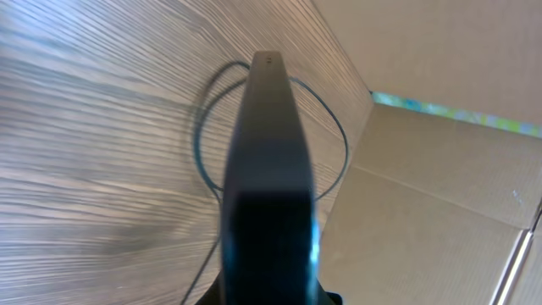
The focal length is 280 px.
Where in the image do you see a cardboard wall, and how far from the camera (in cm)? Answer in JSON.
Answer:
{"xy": [440, 203], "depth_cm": 71.1}

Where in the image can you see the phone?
[267,161]

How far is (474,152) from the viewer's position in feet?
2.291

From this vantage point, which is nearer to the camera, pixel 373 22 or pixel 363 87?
pixel 373 22

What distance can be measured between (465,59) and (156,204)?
567 mm

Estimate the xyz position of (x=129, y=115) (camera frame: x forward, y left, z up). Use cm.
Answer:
(30.4, 15.8, 4.1)

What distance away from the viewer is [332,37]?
569 mm

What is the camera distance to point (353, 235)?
2.665 ft

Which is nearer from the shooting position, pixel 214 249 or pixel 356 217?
pixel 214 249

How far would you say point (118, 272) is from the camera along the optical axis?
0.353 m

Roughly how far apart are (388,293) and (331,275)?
0.160 m

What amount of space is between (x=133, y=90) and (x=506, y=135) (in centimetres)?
82.3

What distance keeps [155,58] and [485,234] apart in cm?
78.7

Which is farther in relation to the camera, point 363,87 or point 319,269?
point 319,269

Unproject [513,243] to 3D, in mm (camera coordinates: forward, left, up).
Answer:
(622, -552, -207)

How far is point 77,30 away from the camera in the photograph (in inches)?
9.69

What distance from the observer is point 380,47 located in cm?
55.5

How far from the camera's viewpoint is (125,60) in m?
0.285

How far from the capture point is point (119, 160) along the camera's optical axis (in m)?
0.311
